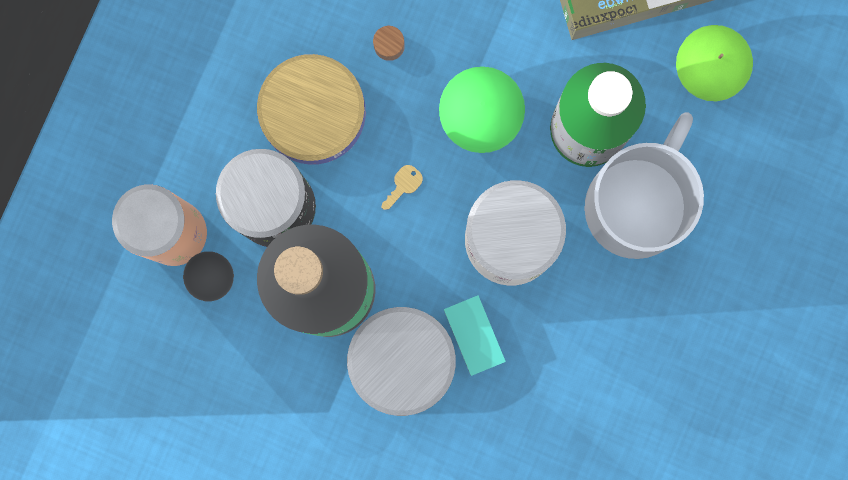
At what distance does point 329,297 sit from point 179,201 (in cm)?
16.9

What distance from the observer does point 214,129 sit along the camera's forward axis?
1.446m

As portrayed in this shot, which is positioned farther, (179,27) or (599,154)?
(179,27)

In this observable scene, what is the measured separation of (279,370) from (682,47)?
410 millimetres

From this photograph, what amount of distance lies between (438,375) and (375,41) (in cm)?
27.1

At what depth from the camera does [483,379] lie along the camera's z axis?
1.430m

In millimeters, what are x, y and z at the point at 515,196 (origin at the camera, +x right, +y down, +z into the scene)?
(68, -32, 1329)

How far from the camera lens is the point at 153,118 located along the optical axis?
4.748 feet

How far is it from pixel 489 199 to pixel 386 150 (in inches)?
5.70

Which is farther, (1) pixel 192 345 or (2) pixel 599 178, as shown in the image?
(1) pixel 192 345

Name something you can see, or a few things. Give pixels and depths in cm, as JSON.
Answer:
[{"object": "can", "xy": [264, 195], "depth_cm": 131.9}]

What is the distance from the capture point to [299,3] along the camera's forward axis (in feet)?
4.765

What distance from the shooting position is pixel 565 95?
130.5 cm

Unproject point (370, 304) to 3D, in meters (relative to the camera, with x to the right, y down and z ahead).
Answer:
(-0.042, 0.050, 1.397)

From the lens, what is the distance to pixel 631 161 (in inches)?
56.56

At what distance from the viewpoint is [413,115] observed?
4.741 ft

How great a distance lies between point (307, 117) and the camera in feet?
4.628
